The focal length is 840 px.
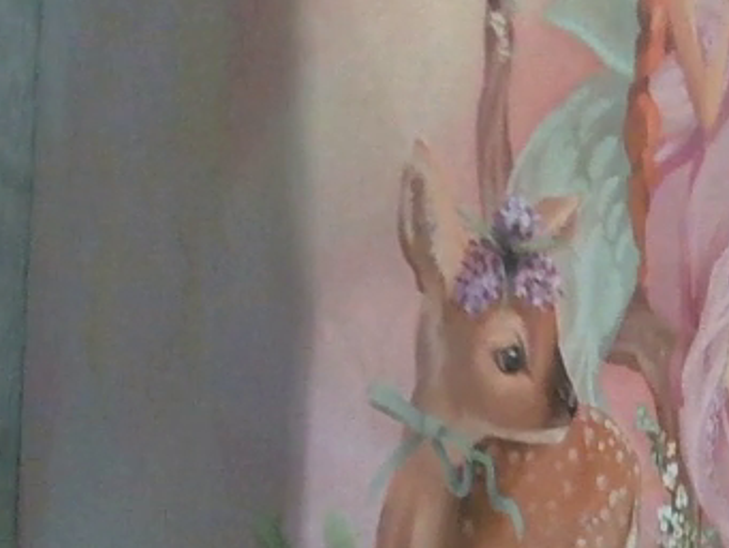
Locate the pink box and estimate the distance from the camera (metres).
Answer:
[330,270], 0.085 metres

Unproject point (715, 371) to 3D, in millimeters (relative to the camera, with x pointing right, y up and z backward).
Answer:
(54, -15, -127)

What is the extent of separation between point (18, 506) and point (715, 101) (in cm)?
13.1

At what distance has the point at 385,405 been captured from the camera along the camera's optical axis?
8.7cm

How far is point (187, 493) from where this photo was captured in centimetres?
9.5

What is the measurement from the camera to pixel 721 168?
0.429 ft

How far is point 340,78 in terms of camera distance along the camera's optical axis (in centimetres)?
8.8

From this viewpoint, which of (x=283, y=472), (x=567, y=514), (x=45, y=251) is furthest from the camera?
(x=45, y=251)

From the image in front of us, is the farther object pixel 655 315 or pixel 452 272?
pixel 655 315

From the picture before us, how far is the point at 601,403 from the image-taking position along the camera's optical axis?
0.108m

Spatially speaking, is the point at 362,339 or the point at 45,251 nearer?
the point at 362,339

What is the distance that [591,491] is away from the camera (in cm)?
10.5

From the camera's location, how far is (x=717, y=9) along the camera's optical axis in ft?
0.437

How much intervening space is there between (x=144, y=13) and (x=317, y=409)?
6.6 centimetres

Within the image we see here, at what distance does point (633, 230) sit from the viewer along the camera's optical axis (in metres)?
0.115

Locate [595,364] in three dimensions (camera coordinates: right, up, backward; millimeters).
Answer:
(30, -12, -108)
